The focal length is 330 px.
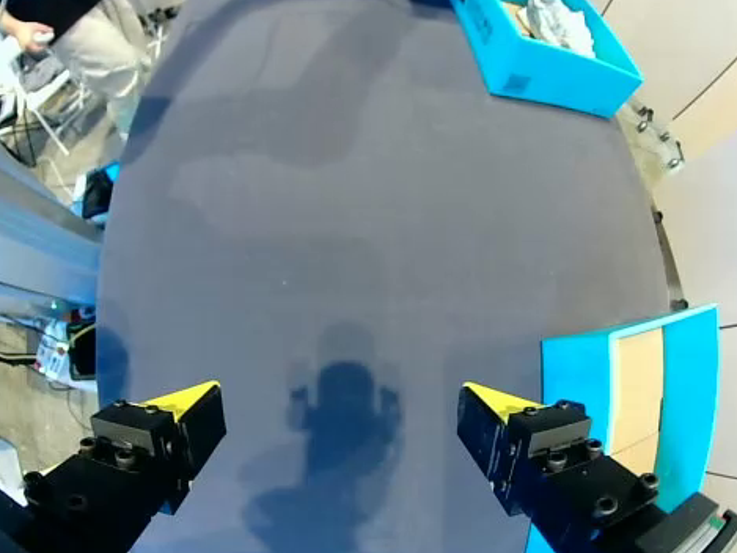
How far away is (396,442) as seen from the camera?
14.67 inches

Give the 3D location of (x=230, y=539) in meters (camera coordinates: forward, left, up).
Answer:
(0.326, 0.184, -0.375)

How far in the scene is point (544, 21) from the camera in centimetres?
46.5

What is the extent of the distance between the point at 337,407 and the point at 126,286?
1.127 feet

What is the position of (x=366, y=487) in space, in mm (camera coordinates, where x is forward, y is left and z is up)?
(358, -3, -268)

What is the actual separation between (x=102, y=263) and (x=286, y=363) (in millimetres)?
333

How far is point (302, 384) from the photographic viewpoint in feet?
1.248

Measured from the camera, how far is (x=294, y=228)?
41.8 centimetres

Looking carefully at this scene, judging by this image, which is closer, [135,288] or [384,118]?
[135,288]

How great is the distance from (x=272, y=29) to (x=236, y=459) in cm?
73.9

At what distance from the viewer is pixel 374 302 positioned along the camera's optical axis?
405mm

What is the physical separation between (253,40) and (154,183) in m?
0.339

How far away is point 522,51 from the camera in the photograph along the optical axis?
1.223 feet

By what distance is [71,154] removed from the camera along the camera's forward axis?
4.113ft

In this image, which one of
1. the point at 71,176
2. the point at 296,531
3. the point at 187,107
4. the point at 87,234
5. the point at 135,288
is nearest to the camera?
the point at 296,531

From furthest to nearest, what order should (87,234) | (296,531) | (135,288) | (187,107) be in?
(87,234) > (187,107) > (135,288) > (296,531)

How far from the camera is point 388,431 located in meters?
0.375

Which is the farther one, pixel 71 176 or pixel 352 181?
pixel 71 176

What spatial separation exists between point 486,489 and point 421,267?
320 millimetres

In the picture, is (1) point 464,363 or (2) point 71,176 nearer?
(1) point 464,363

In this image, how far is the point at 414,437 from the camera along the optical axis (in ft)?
1.231

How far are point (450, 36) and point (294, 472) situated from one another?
0.777 m

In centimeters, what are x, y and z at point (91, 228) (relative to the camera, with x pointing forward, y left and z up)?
(67.3, 76.2, 13.0)
